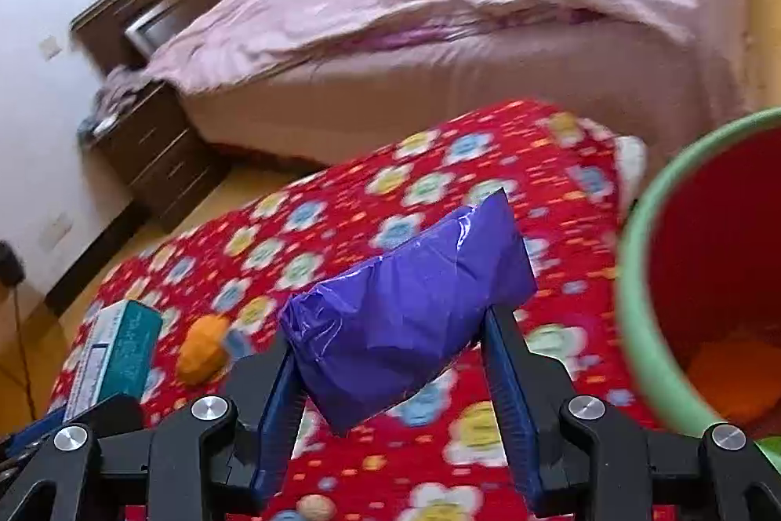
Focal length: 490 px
distance camera the purple wrapper at (376,331)
Use mm. Answer in JSON. -> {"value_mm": 99}
How far should the jaws open to grab the purple wrapper at (376,331)? Use mm. Answer in JSON. -> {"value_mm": 29}
Estimate the distance that separates the small round nut-like scrap at (316,508) and the purple wrapper at (376,331). Use mm. Answer in JSON. -> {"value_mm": 180}
